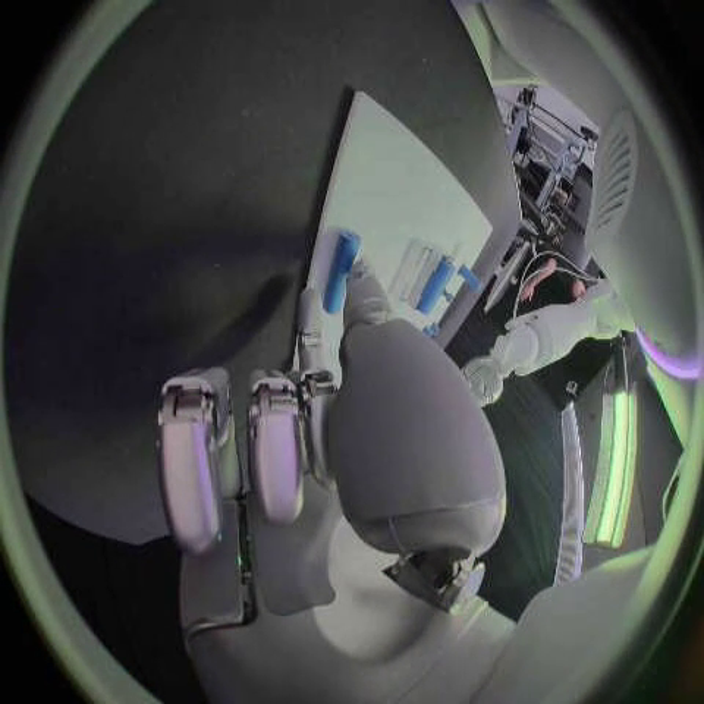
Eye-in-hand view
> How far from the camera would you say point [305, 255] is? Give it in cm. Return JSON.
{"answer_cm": 12.3}
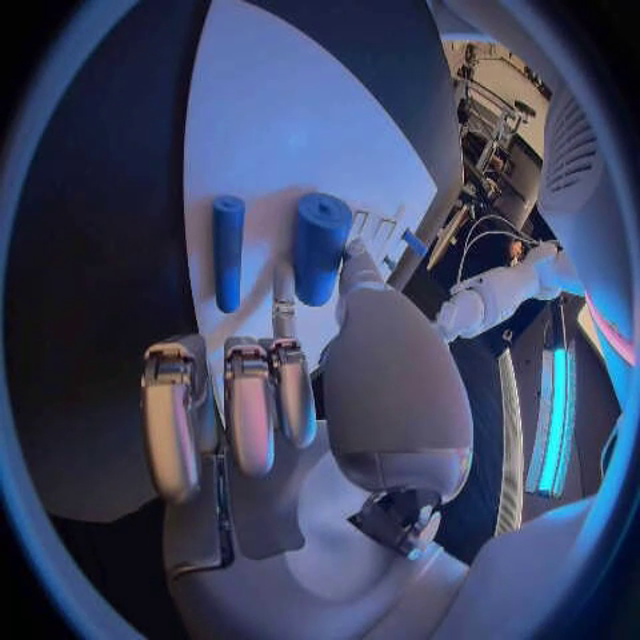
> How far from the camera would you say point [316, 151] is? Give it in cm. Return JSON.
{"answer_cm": 8.5}
